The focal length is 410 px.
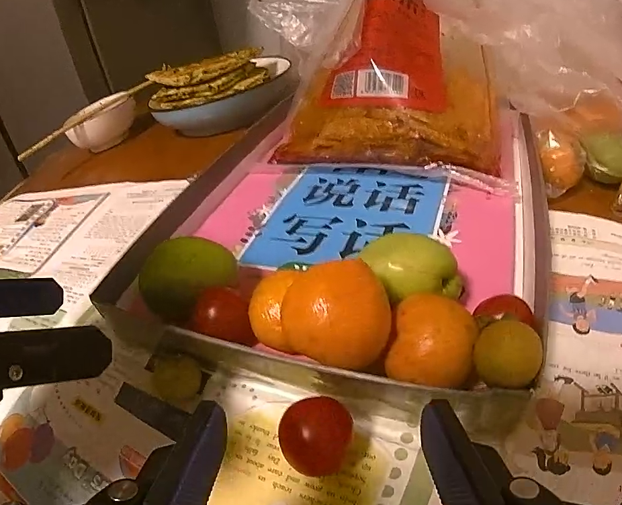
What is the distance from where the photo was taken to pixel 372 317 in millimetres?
141

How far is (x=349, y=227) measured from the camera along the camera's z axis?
0.257m

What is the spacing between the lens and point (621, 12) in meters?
0.167

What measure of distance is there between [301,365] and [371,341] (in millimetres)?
28

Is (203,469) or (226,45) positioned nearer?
(203,469)

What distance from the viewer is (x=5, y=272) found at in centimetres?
33.1

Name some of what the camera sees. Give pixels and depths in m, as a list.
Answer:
- red fruit (316, 433): 0.140 m
- small yellow-green fruit (177, 376): 0.185 m
- tray (332, 373): 0.144 m

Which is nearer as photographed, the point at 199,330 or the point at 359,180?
the point at 199,330

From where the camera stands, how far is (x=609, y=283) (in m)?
0.194

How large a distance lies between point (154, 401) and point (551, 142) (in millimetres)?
304

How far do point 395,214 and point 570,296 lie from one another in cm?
11.9

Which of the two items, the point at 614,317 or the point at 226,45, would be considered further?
the point at 226,45

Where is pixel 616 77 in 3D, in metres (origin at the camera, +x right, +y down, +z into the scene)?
(0.205, -0.128, 0.207)

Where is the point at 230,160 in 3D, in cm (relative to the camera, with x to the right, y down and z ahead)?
(-6.4, -7.4, 31.9)

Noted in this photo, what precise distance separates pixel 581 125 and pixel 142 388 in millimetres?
330

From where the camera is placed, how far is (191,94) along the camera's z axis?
18.10 inches

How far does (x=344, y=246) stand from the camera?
0.801 feet

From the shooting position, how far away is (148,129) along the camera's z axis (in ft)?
1.765
